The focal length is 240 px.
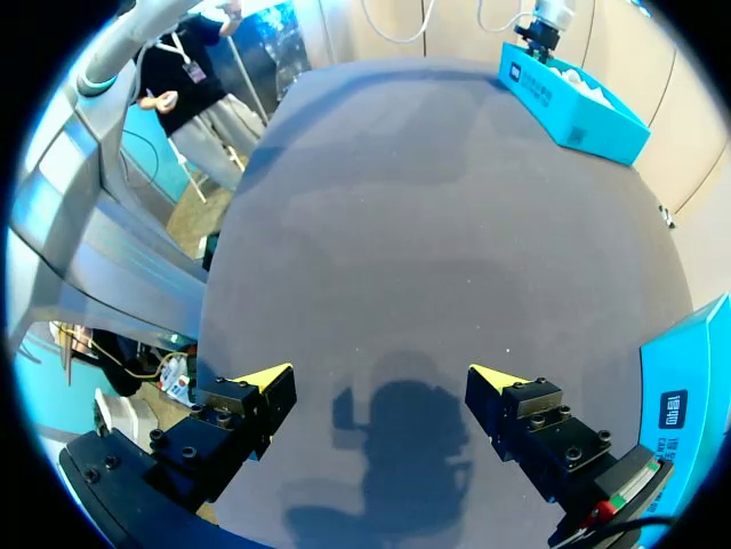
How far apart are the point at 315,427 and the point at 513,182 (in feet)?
1.37

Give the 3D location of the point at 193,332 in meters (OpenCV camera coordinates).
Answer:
(-0.579, 0.156, 0.564)

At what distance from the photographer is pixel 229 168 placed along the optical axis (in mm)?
956

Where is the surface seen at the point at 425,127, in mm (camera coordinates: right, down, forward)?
(81, -282, 371)

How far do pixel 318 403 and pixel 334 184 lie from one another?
11.58 inches

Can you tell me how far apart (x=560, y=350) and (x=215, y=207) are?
2.05m

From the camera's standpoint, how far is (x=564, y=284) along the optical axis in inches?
9.44

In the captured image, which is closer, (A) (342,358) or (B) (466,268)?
(A) (342,358)

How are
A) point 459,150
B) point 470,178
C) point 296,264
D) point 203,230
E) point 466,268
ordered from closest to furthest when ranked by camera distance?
point 466,268 < point 296,264 < point 470,178 < point 459,150 < point 203,230

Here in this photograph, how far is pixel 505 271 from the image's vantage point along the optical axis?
25.6cm

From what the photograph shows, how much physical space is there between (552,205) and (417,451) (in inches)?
14.67

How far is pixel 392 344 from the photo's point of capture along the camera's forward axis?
241 millimetres

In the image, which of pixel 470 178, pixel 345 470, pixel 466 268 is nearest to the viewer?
pixel 345 470

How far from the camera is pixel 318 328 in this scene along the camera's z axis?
25.6 centimetres

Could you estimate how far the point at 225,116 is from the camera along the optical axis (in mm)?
743

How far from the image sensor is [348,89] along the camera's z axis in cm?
47.8

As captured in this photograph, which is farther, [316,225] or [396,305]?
[316,225]

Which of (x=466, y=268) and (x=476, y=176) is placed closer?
(x=466, y=268)

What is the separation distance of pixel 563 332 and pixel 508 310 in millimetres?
81

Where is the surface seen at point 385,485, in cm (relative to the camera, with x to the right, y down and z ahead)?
(0.4, 21.2, 18.4)

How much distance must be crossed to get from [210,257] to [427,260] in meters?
0.96

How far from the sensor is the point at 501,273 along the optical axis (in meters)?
0.26

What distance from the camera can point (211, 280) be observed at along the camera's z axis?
0.30 meters
